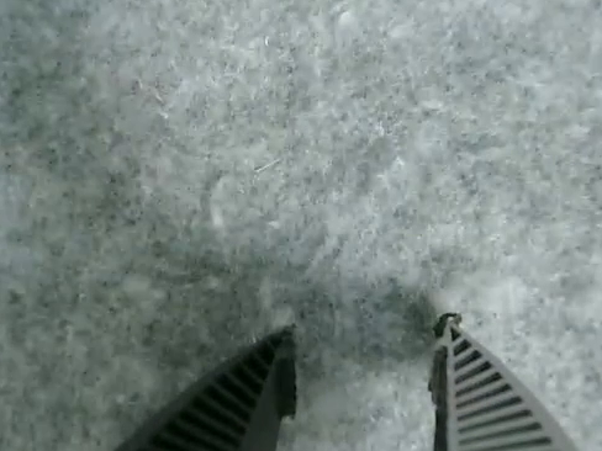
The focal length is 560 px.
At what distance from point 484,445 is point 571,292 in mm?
57

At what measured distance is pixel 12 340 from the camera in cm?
14.3

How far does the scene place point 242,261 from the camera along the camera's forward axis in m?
0.138

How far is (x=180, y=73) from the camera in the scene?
14.6cm

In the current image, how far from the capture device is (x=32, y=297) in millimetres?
144

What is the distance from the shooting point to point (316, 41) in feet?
0.466

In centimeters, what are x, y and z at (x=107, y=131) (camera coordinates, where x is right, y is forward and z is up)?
(-4.9, 14.7, 2.4)

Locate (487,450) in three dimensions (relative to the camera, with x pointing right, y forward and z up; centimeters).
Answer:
(2.9, 8.3, -3.4)

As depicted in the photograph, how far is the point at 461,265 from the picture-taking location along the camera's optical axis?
0.130m

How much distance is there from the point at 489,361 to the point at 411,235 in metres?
0.038

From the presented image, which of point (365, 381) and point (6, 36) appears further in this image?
point (6, 36)

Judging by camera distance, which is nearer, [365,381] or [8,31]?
[365,381]

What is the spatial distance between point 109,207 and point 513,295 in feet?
0.334

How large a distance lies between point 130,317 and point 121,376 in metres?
0.015

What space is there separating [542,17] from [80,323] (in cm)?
13.6

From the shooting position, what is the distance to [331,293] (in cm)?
13.4

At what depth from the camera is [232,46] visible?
0.476ft

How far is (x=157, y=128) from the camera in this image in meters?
0.145

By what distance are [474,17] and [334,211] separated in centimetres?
5.8

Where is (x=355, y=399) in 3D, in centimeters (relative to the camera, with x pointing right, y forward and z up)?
(1.3, 13.0, -4.1)
